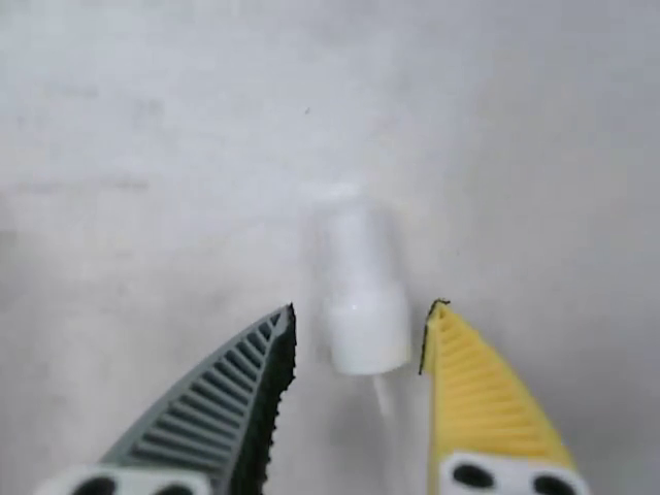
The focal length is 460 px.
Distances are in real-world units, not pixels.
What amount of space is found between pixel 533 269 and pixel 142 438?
109mm

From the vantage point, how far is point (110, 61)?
0.136 metres

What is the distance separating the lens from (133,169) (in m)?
0.140

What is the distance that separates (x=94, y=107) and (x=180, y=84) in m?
0.028

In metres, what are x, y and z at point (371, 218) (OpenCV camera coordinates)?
(0.012, -0.009, 0.136)

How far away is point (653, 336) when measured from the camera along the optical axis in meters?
0.134

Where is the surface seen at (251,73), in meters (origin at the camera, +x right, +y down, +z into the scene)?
(-0.022, -0.050, 0.132)

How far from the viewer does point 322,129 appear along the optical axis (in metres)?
0.133

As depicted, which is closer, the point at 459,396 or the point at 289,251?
the point at 459,396

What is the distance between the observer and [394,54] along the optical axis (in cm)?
12.8

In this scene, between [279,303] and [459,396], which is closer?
[459,396]

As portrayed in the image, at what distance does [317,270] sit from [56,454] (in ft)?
0.372

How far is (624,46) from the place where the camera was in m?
0.122

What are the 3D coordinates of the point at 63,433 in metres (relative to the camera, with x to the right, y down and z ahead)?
(-0.091, 0.063, 0.159)

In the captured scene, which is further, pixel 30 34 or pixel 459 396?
pixel 30 34

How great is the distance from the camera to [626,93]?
0.406ft

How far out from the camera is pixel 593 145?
12.7cm

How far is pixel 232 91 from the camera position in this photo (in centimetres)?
13.4

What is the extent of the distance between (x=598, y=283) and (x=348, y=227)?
2.88 inches

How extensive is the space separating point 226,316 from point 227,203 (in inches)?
1.38

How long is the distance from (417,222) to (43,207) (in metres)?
0.114
